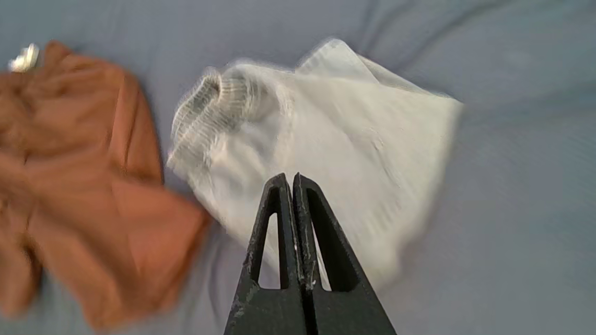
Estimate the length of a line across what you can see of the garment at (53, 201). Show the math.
Physical span: about 45.0 cm
Opposite edges: (1, 73), (106, 329)
Span in pixels = sqrt((106 - 1)^2 + (329 - 73)^2) = 277 px
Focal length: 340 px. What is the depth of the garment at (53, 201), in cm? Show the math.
Distance = focal length * physical span / span in pixels = 340 * 45.0 / 277 = 55.2 cm
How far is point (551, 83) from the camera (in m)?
0.429
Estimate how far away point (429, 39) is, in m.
0.469
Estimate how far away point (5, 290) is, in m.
0.524
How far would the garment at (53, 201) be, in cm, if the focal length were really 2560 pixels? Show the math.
Distance = focal length * physical span / span in pixels = 2560 * 45.0 / 277 = 415.9 cm
